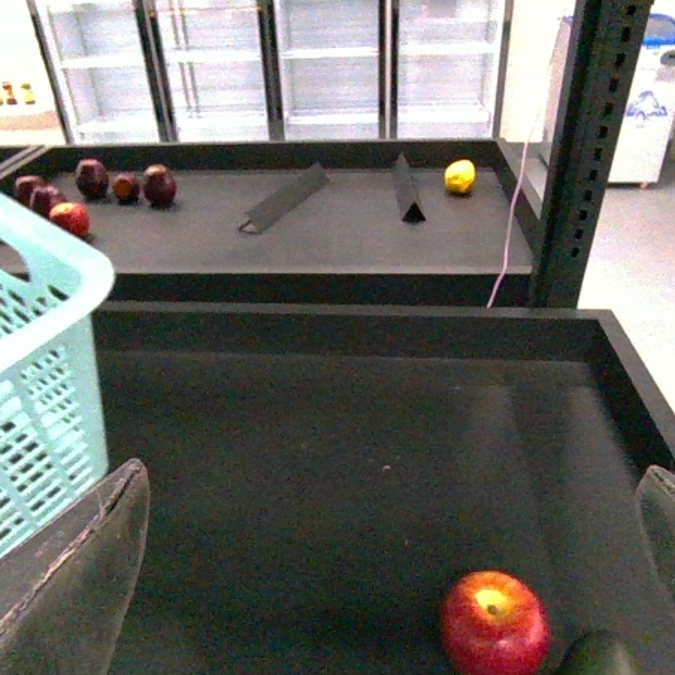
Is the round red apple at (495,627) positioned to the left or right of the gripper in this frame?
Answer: right
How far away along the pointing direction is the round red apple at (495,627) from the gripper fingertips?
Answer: ~196 mm
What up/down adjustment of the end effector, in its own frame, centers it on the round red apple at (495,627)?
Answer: 319 mm down
